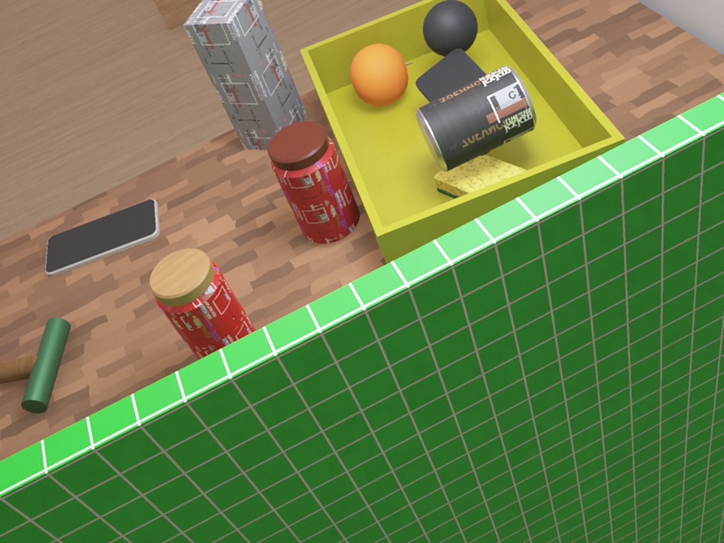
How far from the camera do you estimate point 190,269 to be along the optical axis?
2.375 feet

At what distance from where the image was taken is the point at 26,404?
2.742 feet

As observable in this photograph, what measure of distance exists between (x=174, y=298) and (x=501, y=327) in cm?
36.6

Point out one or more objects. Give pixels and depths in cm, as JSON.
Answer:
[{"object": "ball", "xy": [450, 27], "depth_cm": 93.2}, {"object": "phone", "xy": [102, 237], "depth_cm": 100.5}]

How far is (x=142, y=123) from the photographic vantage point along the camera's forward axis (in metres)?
2.676

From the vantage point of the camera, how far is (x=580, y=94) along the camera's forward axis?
0.834 m

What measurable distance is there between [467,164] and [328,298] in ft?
1.714

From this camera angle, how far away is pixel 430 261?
39.2 cm

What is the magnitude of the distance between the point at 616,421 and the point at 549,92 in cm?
48.4

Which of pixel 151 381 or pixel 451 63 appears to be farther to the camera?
pixel 451 63

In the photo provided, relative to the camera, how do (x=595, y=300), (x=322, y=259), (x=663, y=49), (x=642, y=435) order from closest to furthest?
(x=595, y=300)
(x=642, y=435)
(x=322, y=259)
(x=663, y=49)

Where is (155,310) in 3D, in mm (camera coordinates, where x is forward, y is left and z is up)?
(905, 236, -45)

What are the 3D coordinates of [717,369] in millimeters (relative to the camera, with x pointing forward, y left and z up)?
(567, -254, -70)

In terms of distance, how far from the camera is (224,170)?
1.041m

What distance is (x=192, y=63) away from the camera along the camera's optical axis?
9.339 ft

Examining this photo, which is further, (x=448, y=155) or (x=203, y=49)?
(x=203, y=49)

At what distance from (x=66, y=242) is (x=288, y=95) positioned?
34.1cm

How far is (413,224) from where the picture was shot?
30.71 inches
